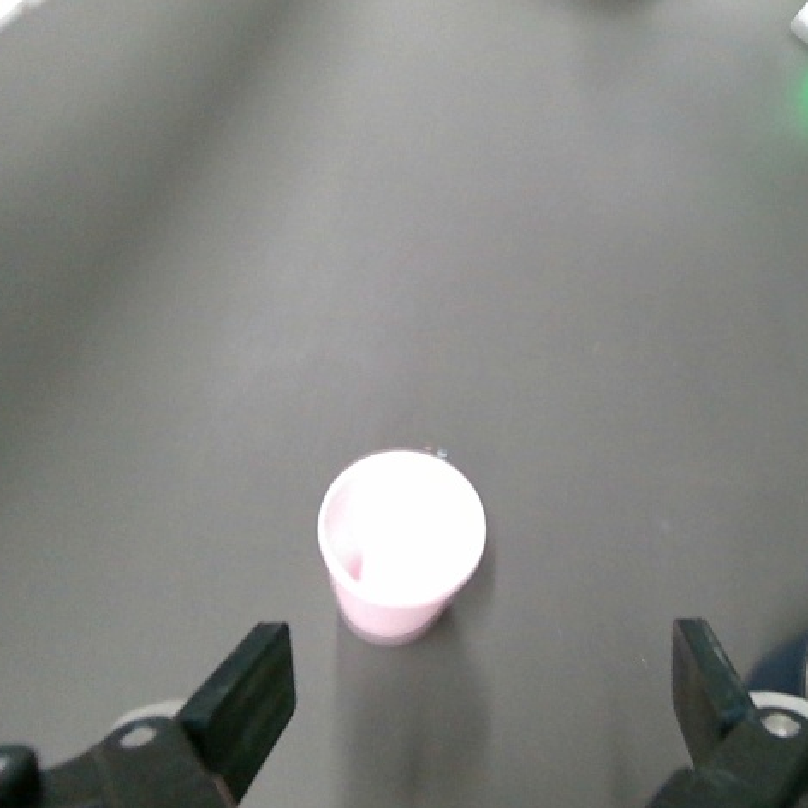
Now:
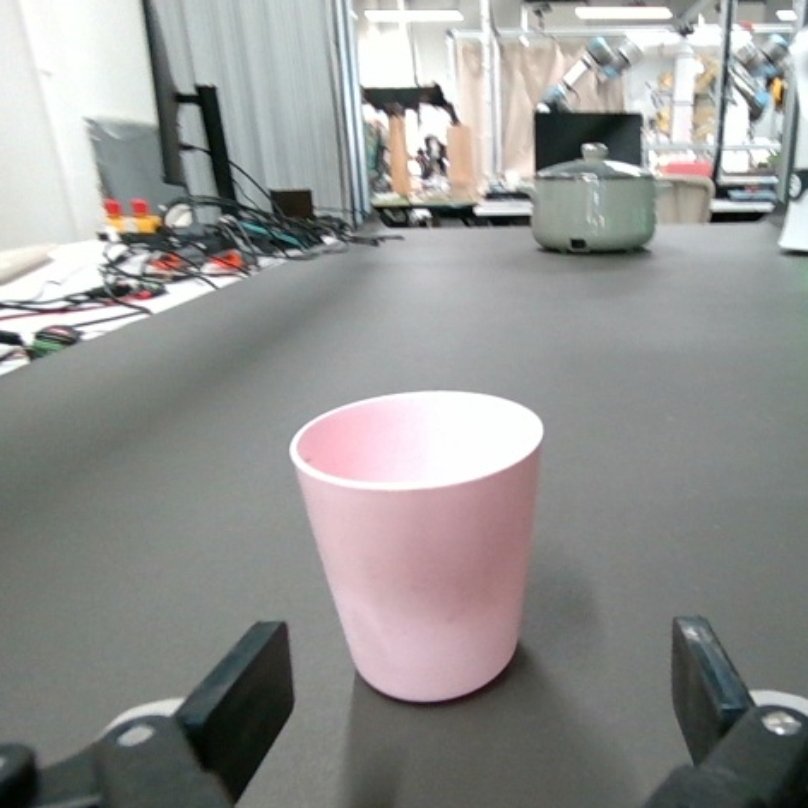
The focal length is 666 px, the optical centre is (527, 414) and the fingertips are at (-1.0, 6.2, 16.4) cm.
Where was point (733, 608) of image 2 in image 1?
[583, 587]
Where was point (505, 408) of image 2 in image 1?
[459, 484]
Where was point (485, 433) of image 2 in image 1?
[443, 522]
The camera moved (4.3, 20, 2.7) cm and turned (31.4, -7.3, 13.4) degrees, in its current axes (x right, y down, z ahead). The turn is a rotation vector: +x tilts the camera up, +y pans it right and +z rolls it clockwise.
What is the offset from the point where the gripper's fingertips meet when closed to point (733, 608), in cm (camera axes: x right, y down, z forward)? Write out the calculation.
In image 1: (583, 587)
Lens distortion: small
Without the rotation = (583, 587) rotated by (-31.4, 7.3, -13.4) degrees = (821, 1070)
Disparity in y = 1070 - 608 = 462 px
Pixels from centre = 1070 - 414 = 656 px
Depth = (focal length * move down - pixels from centre * move ahead) / disparity = (666 * 20 - 656 * 2.7) / 462 = (13320 - 1771.2) / 462 = 11548.8 / 462 = 25.0 cm
Right of the camera = (x - centre x) * depth / focal length = (733 - 527) * 25.0 / 666 = 7.7 cm
Down from the camera = (y - centre y) * depth / focal length = (608 - 414) * 25.0 / 666 = 7.3 cm
From the fingertips = (right, down, depth) - fingertips = (7.7, 7.3, 25.0) - (-1.0, 6.2, 16.4) = (8.7, 1.1, 8.6) cm
Would the fingertips close on that exact spot? no
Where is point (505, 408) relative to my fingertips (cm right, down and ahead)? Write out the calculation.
In image 1: (459, 484)
Lens distortion: small
Without the rotation = (459, 484) rotated by (-31.4, 7.3, -13.4) degrees = (613, 927)
Disparity in y = 927 - 408 = 519 px
Pixels from centre = 927 - 414 = 513 px
Depth = (focal length * move down - pixels from centre * move ahead) / disparity = (666 * 20 - 513 * 2.7) / 519 = (13320 - 1385.1) / 519 = 11934.9 / 519 = 23.0 cm
Right of the camera = (x - centre x) * depth / focal length = (505 - 527) * 23.0 / 666 = -0.8 cm
Down from the camera = (y - centre y) * depth / focal length = (408 - 414) * 23.0 / 666 = -0.2 cm
From the fingertips = (right, down, depth) - fingertips = (-0.8, -0.2, 23.0) - (-1.0, 6.2, 16.4) = (0.2, -6.4, 6.6) cm
Would the fingertips close on that exact spot? no
